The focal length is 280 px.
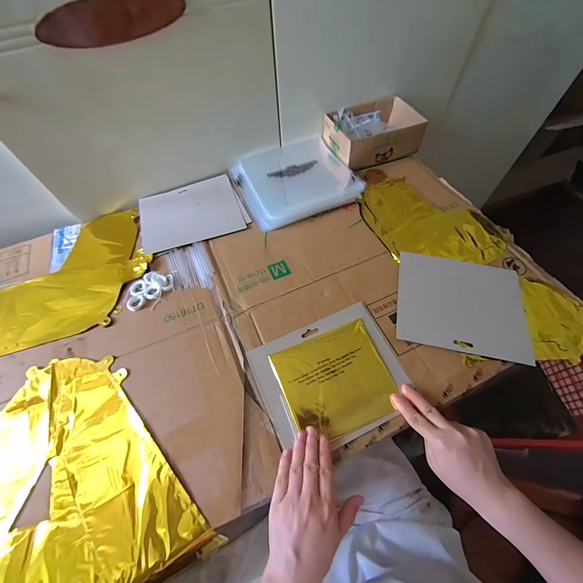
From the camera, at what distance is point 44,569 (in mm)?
309

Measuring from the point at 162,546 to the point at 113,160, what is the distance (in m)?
0.636

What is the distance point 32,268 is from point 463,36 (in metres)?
1.004

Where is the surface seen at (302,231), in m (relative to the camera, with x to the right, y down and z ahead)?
(0.021, -0.116, 0.537)

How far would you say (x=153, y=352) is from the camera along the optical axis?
0.429 m

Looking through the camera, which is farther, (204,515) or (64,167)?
(64,167)

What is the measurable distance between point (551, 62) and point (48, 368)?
149.0 cm

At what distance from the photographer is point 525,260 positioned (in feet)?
1.616

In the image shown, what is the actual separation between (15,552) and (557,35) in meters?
1.601

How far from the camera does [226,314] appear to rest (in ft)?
1.481

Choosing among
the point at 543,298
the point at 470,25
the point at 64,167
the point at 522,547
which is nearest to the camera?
the point at 522,547

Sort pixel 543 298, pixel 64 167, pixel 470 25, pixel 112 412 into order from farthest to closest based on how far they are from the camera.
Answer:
1. pixel 470 25
2. pixel 64 167
3. pixel 543 298
4. pixel 112 412

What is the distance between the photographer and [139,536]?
322 millimetres

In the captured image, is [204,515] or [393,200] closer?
[204,515]

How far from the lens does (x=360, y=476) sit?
0.444 m

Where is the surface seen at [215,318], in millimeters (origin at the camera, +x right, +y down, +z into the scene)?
(-122, 43, 449)

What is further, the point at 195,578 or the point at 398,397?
the point at 195,578

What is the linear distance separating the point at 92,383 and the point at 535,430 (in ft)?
2.789

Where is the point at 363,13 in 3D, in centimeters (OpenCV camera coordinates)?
(14.3, -55.4, 55.9)

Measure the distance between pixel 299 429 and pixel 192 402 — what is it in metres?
0.151

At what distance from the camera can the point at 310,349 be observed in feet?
1.354

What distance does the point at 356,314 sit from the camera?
1.459 ft

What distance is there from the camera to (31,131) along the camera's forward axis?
17.62 inches
